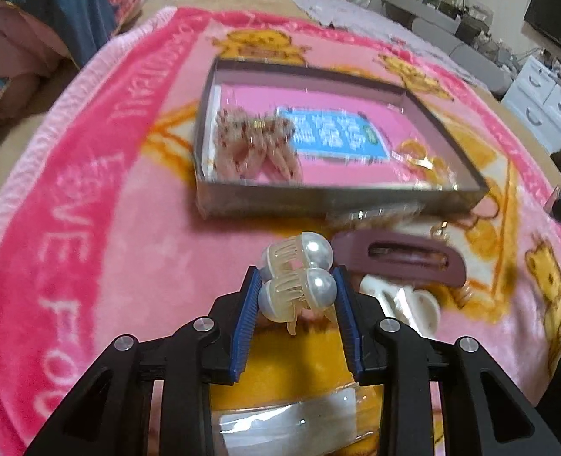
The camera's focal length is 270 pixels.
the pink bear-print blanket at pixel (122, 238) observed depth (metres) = 0.17
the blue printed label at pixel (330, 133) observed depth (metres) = 0.28
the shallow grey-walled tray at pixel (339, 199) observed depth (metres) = 0.19
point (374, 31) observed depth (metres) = 0.69
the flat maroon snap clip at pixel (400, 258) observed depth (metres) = 0.17
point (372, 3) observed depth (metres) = 2.00
